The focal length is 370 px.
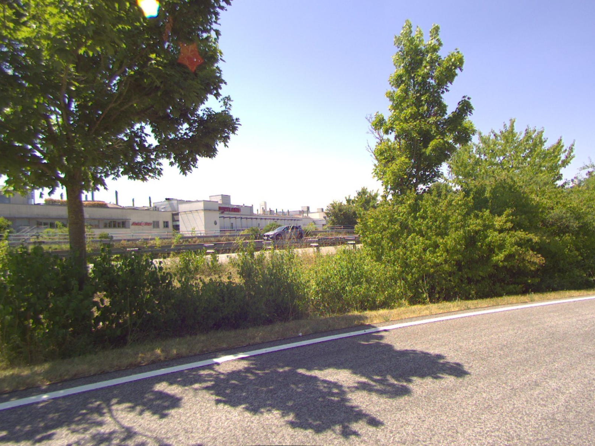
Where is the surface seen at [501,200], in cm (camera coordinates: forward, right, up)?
(1251, 683, 71)

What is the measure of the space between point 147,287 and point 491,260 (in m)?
8.87

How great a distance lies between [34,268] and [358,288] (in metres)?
6.24

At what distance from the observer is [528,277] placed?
1073 cm

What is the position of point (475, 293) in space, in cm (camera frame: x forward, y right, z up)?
(1017, 485, -186)

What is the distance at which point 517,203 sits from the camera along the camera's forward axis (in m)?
12.7

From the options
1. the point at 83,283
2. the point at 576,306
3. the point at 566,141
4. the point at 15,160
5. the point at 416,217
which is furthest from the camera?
the point at 566,141

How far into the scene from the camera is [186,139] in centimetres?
597

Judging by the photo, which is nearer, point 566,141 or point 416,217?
point 416,217

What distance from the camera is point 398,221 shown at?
34.8ft

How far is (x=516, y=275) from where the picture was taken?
11075mm

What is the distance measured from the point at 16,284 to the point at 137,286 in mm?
1552

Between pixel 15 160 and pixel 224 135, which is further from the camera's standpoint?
pixel 224 135

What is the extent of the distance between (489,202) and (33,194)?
1278 cm

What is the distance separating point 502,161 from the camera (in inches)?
732

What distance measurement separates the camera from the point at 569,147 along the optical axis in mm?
17791

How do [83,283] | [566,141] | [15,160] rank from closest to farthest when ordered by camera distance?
[15,160] → [83,283] → [566,141]

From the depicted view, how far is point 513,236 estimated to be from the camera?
10419 millimetres

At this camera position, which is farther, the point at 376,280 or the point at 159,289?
the point at 376,280

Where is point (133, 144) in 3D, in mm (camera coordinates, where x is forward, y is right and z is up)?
(6047, -2748, 1262)

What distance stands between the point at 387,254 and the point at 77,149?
8.07 meters

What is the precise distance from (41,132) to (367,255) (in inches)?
307

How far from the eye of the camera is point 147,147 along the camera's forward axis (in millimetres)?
6191
